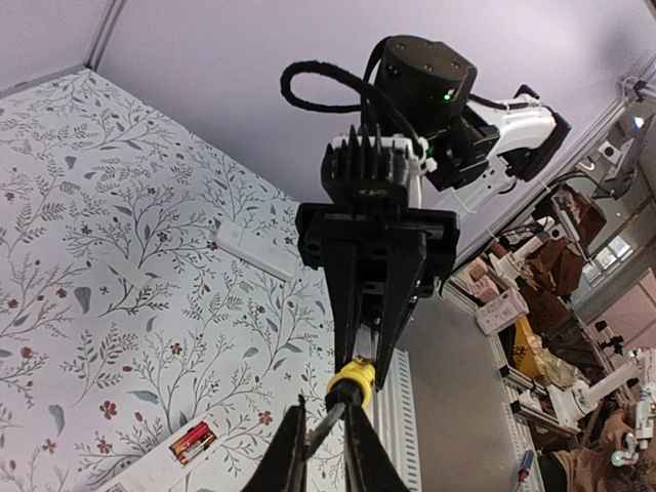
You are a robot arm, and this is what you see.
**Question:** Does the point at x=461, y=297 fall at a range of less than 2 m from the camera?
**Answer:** Yes.

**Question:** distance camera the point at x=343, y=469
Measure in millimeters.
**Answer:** 353 mm.

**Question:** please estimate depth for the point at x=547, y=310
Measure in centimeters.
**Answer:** 319.4 cm.

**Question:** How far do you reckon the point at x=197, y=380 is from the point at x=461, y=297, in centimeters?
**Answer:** 81.4 cm.

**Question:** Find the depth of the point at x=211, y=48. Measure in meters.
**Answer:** 0.612 m.

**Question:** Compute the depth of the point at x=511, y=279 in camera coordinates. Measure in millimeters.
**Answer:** 1340 mm.

